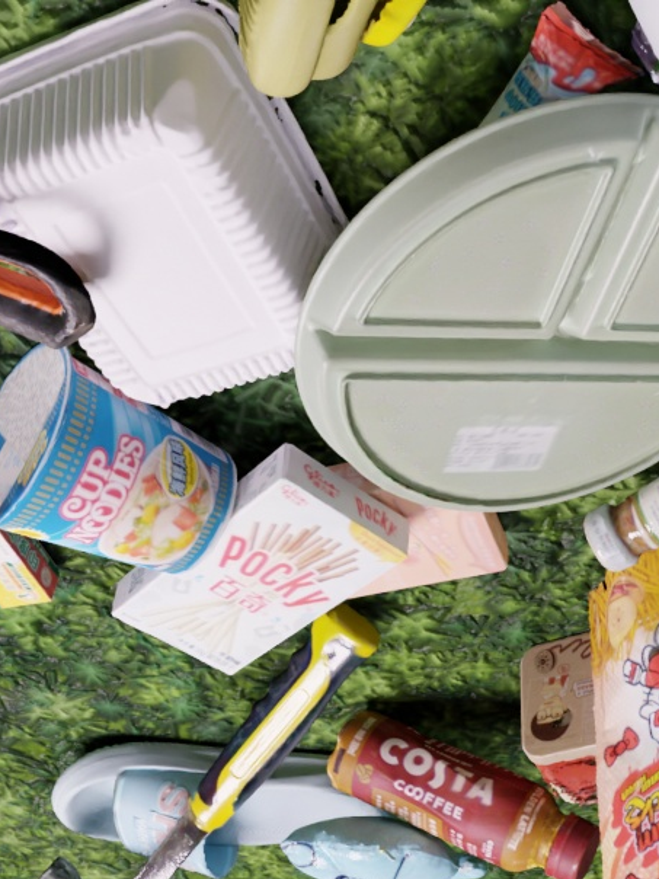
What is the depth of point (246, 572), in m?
0.71
